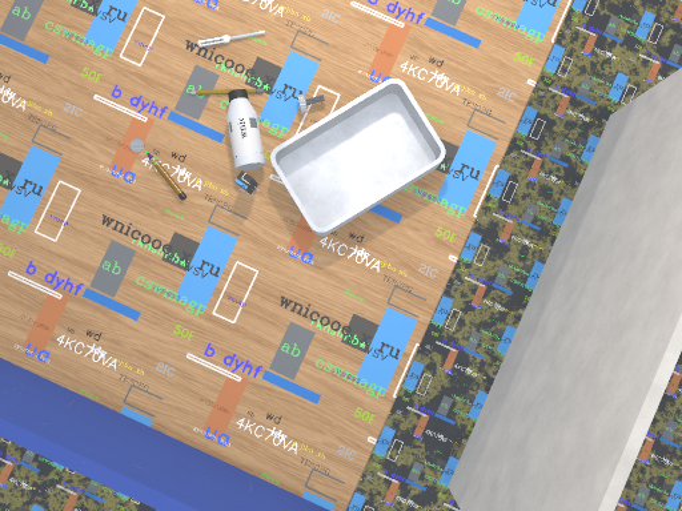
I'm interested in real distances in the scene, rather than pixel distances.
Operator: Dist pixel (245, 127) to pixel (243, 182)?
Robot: 8.8 centimeters
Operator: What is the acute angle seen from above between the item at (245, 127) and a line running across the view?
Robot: 80°
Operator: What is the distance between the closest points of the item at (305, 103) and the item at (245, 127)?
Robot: 6.9 centimeters
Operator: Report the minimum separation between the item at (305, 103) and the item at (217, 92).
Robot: 5.6 centimeters
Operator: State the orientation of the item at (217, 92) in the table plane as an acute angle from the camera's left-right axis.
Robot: 1°
